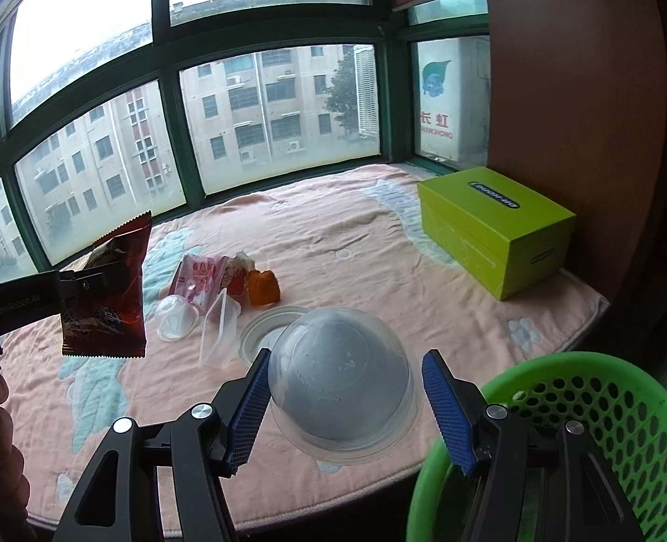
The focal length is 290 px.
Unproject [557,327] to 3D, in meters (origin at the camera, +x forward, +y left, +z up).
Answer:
(0.252, -0.255, -0.063)

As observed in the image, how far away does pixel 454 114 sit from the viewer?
854mm

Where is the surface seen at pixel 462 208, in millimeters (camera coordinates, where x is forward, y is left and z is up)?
(328, -160, 79)

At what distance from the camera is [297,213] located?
58.7 cm

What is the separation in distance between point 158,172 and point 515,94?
2.725 feet

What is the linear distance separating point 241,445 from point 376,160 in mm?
897

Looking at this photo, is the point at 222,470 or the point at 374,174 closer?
the point at 222,470

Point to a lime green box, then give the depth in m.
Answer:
[492, 227], 0.283 m

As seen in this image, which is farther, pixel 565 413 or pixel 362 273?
pixel 362 273

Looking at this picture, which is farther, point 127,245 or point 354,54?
point 354,54

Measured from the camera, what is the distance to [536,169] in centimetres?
33.5

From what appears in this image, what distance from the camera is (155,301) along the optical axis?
398 millimetres

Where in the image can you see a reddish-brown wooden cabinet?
(576,96)

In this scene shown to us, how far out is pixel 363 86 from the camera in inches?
29.09

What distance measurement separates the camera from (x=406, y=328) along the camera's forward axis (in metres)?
0.297

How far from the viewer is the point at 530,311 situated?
0.928ft

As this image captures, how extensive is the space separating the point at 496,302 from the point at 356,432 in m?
0.278

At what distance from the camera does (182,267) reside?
1.302 feet

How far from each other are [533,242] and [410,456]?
0.259 meters
